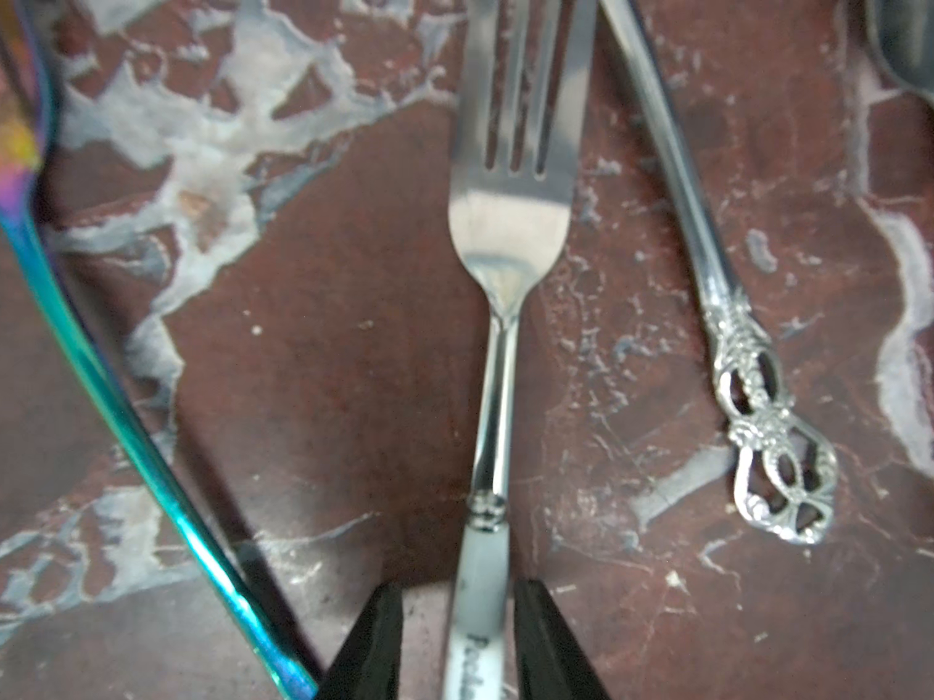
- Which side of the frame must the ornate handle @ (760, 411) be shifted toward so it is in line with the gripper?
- left
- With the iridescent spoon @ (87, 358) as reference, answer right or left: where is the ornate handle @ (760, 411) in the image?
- right
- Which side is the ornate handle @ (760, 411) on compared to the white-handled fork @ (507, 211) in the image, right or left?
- right
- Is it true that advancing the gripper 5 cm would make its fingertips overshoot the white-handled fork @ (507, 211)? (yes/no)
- yes
